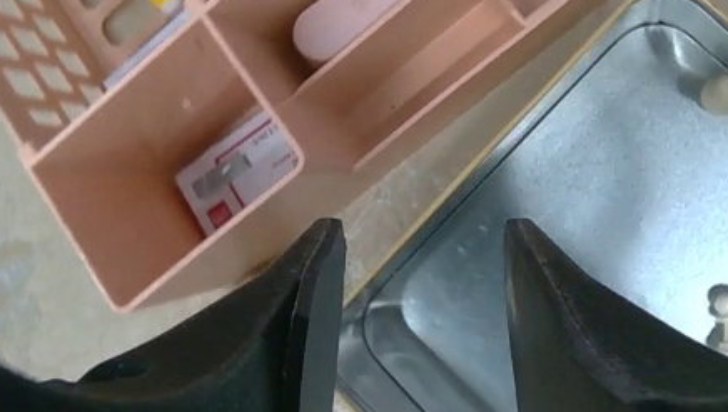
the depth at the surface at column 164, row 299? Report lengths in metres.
0.260 m
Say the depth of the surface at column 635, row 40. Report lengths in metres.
0.273 m
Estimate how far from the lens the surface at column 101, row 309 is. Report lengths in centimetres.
35.4 cm
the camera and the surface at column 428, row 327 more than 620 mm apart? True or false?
false
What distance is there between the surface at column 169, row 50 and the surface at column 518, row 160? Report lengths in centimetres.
13.9 cm
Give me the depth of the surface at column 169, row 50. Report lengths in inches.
9.5 in
